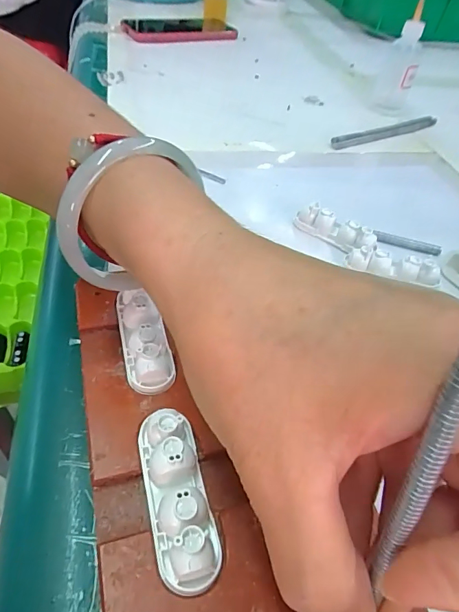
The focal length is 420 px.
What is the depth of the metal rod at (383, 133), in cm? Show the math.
Endpoints: (329, 144), (436, 120)
Actual span ≈ 11.4 cm
Span in the image = √((436 - 329)² + (144 - 120)²) = 110 px
Depth = focal length × actual span / span in the image = 420 × 11.4 / 110 = 43.5 cm
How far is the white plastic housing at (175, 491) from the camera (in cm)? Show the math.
Endpoints: (165, 408), (195, 595)
Actual span ≈ 6.5 cm
Span in the image = √((195 - 165)² + (595 - 408)²) = 189 px
Depth = focal length × actual span / span in the image = 420 × 6.5 / 189 = 14.4 cm
